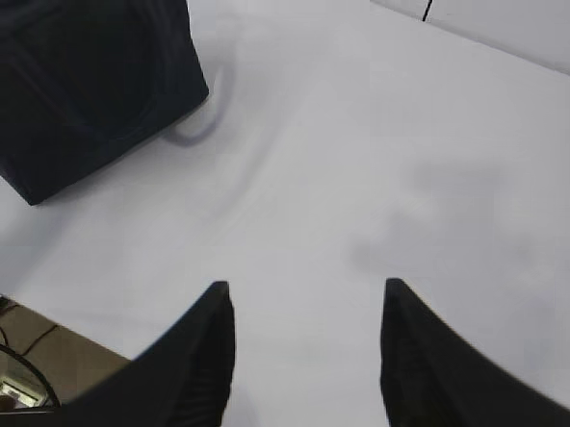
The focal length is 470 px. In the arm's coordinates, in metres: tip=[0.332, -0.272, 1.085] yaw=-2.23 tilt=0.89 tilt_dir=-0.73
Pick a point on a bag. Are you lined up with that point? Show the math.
Bag: at (97, 74)
Going straight down, the gripper lands at: (269, 410)
Error right in the picture ≈ -0.159 m
Error up in the picture ≈ 0.271 m
Picture right, in the arm's axes = (cos(yaw), sin(yaw)) = (cos(-2.23), sin(-2.23)) = (-0.612, -0.790)
Picture up, in the arm's axes = (-sin(yaw), cos(yaw)) = (0.790, -0.612)
Move = error right × picture right + error up × picture up = -0.159 × (-0.612, -0.790) + 0.271 × (0.790, -0.612) = (0.311, -0.040) m
Goal = tip + move = (0.332, -0.272) + (0.311, -0.040) = (0.643, -0.312) m
Distance to move = √(0.311² + (-0.040)²) = 0.314 m
Lined up (within 0.02 m)? 0.314 ≥ 0.02, so no
